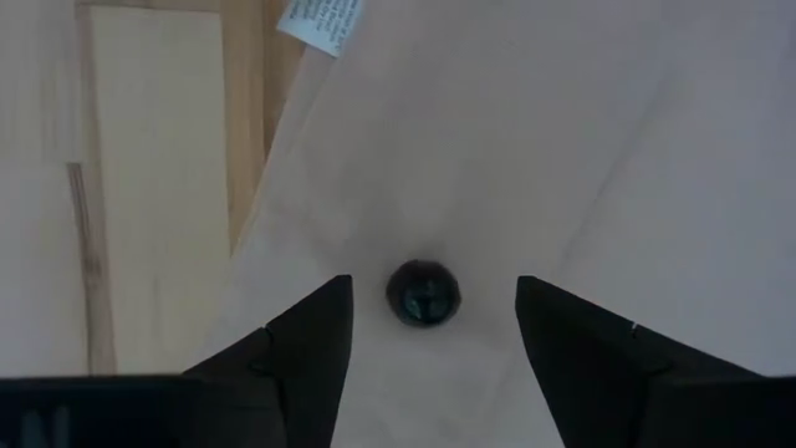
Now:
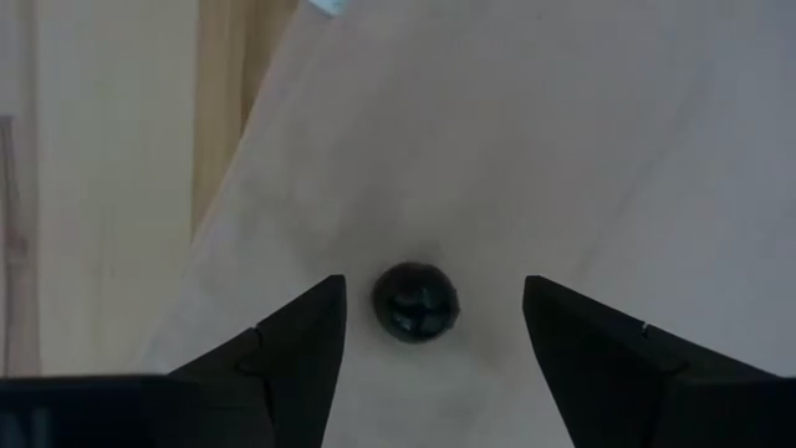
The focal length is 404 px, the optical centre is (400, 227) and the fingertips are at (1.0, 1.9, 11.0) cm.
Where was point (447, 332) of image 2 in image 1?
[451, 318]
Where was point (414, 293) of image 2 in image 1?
[421, 286]
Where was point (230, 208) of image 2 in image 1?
[262, 224]
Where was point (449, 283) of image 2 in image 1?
[451, 276]
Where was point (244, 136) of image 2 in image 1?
[268, 165]
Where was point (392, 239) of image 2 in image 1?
[399, 240]
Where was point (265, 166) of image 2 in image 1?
[288, 188]
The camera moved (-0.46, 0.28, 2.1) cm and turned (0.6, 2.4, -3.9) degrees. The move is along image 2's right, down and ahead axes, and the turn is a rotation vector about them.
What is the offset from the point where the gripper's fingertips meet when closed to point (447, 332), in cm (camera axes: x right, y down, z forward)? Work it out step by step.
Match in image 1: (451, 318)
Lens distortion: small
Corrected for the turn = (451, 318) rotated by (-0.6, -2.4, 3.9) degrees = (428, 325)
Parallax in x = 428 - 447 = -19 px
Pixels from centre = 428 - 400 = 28 px
Depth = (focal length * move right - pixels from centre * move ahead) / parallax = (404 * (-0.46) - 28 * 2.1) / (-19) = (-185.84 - 58.8) / (-19) = -244.64 / (-19) = 12.9 cm
Right of the camera = (x - centre x) * depth / focal length = (447 - 400) * 12.9 / 404 = 1.5 cm
Down from the camera = (y - centre y) * depth / focal length = (332 - 227) * 12.9 / 404 = 3.4 cm
Offset = (right, down, depth) - fingertips = (1.5, 3.4, 12.9) - (1.0, 1.9, 11.0) = (0.5, 1.5, 1.9) cm
If I closed now, would that point be between the fingertips? no
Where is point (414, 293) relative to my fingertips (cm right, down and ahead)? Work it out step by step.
Match in image 1: (421, 286)
Lens distortion: small, but there's too little parallax to triangulate reliably
Depth by eye ~ 12.1 cm
Right of the camera = (x - centre x) * depth / focal length = (414 - 400) * 12.1 / 404 = 0.4 cm
Down from the camera = (y - centre y) * depth / focal length = (293 - 227) * 12.1 / 404 = 2.0 cm
Offset = (right, down, depth) - fingertips = (0.4, 2.0, 12.1) - (1.0, 1.9, 11.0) = (-0.6, 0.1, 1.1) cm
If I closed now, would that point be between the fingertips? maybe
